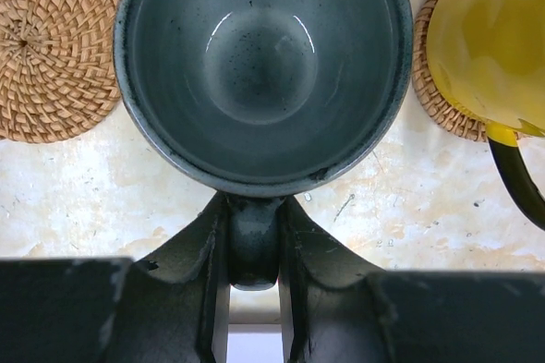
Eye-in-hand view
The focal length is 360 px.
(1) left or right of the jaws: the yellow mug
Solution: right
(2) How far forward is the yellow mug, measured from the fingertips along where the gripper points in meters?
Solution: 0.033
